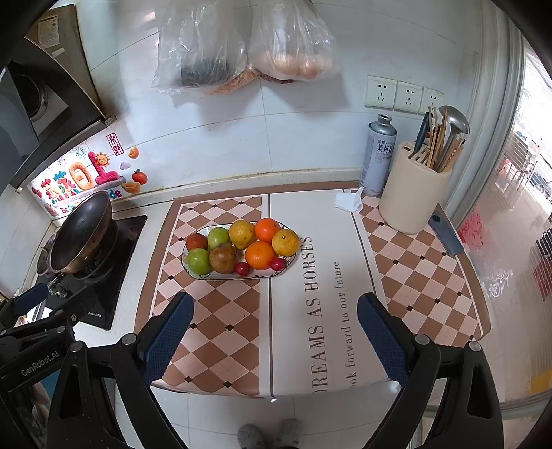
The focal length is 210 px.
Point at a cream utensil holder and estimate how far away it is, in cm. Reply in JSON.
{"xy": [412, 193], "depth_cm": 40.4}
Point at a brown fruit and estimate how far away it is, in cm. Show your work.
Pixel: (223, 258)
Endpoints: (222, 244), (222, 273)
Size in the image = 273 - 244 = 29 px
True size ~ 6.1 cm
Depth = focal length * true size / size in the image = 210 * 6.1 / 29 = 44.2 cm
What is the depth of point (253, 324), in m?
0.397
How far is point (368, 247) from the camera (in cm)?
48.0
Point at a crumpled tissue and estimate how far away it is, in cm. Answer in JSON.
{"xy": [348, 202], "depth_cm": 56.4}
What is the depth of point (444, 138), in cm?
32.1
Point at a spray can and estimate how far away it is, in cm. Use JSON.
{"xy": [378, 155], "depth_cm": 48.0}
